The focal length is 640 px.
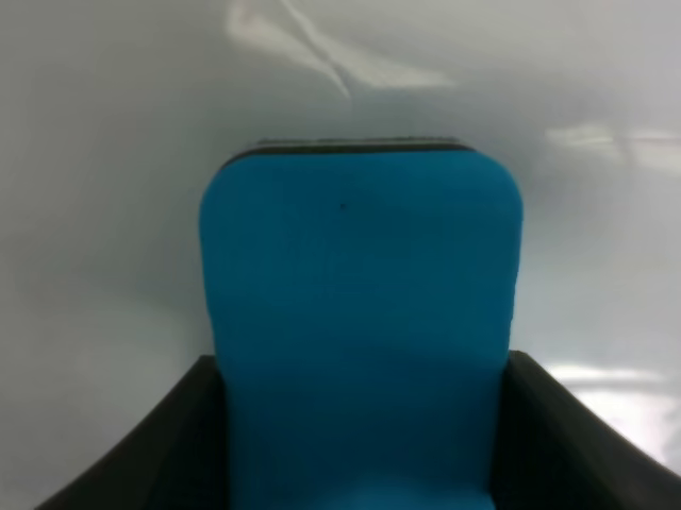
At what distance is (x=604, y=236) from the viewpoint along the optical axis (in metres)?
0.152

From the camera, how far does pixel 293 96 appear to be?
0.141 metres

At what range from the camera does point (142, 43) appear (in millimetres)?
139

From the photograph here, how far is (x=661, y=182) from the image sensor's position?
0.149 m

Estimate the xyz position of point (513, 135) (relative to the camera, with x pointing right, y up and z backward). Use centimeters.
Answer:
(3.9, 2.8, -14.4)

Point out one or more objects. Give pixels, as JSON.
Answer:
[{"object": "eraser", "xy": [362, 308]}]

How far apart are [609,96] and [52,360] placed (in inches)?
5.66

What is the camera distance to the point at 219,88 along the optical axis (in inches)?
5.59

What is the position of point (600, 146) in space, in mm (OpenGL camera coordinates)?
(60, 26, -147)

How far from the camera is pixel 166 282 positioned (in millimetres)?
152

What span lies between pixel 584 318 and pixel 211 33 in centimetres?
10.9

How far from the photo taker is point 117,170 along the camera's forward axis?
14.4cm

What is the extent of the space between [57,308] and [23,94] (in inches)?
1.95

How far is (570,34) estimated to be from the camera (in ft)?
0.464

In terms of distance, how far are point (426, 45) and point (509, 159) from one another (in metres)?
0.032
